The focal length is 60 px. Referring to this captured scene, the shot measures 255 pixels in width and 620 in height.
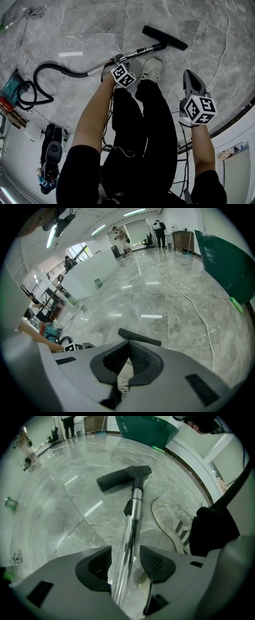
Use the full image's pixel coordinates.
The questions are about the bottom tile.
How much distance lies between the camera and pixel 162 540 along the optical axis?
18.8 centimetres

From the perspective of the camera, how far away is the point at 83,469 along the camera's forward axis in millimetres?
211

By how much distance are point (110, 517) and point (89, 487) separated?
0.14m

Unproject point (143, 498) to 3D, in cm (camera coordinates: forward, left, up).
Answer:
(21.9, -6.0, 6.9)

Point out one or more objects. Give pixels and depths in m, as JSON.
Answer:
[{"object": "black bar-shaped floor nozzle", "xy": [120, 479], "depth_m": 0.187}, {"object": "chrome wand", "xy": [134, 516], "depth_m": 0.165}]

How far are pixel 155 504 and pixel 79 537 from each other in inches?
10.37

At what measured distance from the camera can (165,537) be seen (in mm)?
193

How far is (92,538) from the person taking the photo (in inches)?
5.97

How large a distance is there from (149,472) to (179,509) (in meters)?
0.22

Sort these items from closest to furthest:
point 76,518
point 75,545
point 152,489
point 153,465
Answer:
1. point 75,545
2. point 76,518
3. point 152,489
4. point 153,465

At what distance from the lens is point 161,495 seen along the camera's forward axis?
0.24 metres

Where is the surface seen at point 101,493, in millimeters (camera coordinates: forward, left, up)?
(193, 91, 80)

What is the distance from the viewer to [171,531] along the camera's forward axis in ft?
0.57

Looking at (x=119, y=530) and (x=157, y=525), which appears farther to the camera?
(x=157, y=525)

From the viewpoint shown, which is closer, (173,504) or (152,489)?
(173,504)

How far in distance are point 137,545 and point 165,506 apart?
157 mm

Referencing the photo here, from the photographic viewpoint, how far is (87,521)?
0.16 m

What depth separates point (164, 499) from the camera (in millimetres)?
191
